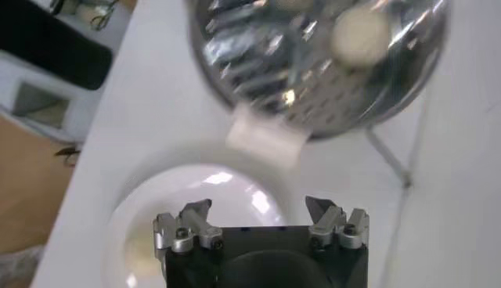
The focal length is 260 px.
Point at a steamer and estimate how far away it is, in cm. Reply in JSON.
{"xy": [313, 55], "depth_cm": 33.8}
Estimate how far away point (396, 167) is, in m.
0.515
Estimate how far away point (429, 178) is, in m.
0.483
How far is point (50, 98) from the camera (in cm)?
100.9
